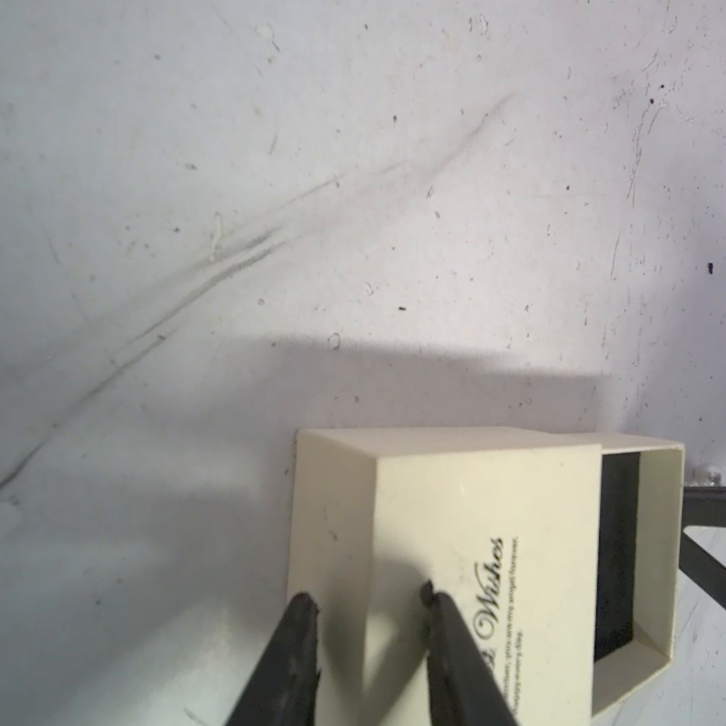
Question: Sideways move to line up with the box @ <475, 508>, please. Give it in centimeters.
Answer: right by 2.2cm

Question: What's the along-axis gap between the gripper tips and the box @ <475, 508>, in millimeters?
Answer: approx. 16mm

